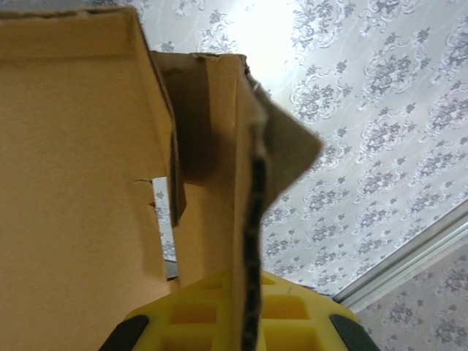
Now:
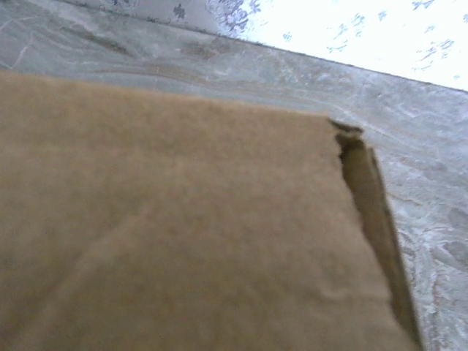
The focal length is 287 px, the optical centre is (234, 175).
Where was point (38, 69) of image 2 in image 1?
out of view
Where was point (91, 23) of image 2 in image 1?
out of view
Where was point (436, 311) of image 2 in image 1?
out of view
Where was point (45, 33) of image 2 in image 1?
out of view
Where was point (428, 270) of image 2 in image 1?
out of view
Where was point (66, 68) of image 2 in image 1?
out of view
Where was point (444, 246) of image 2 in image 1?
out of view
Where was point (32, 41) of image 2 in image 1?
out of view
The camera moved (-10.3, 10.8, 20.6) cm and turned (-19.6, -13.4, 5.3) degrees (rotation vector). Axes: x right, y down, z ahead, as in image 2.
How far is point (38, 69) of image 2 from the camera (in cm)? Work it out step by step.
Match in image 1: out of view, so can't triangulate
Depth by eye: about 22.3 cm
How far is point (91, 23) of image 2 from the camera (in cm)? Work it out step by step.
Match in image 1: out of view, so can't triangulate
Depth by eye: about 26.4 cm
